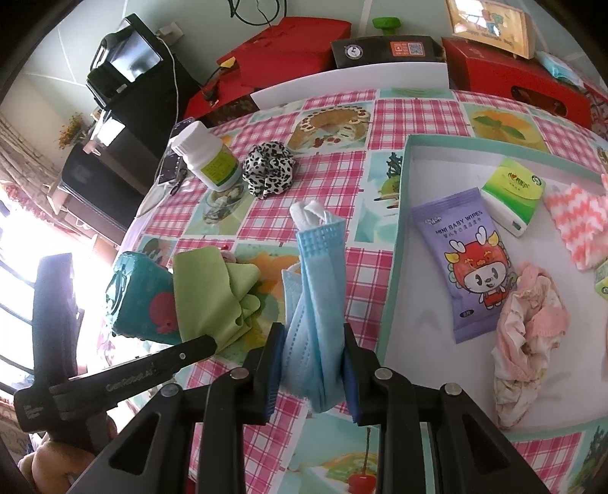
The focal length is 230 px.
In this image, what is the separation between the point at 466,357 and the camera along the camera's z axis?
0.381ft

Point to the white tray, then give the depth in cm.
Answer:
[426,304], 14.2 cm

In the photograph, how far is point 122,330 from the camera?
0.15 m

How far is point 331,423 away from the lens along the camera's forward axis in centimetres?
13.5

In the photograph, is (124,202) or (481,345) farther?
(124,202)

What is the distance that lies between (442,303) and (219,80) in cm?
73.0

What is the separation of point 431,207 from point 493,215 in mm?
56

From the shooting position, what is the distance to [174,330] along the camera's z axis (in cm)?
20.4

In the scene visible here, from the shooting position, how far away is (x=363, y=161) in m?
0.22

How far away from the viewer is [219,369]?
0.19m

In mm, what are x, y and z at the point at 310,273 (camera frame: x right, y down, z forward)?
(1, 2, 91)

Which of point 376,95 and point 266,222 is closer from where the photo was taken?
point 266,222

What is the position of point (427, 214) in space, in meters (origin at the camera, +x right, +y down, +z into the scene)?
(0.088, -0.040, 0.154)

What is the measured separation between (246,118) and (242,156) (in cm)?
14.2

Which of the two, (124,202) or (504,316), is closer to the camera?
(504,316)

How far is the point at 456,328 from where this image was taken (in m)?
0.12

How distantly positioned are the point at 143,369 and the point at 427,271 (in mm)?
192

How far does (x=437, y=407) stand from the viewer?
61 mm

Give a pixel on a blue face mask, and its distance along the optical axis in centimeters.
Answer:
(317,289), 9.1 centimeters
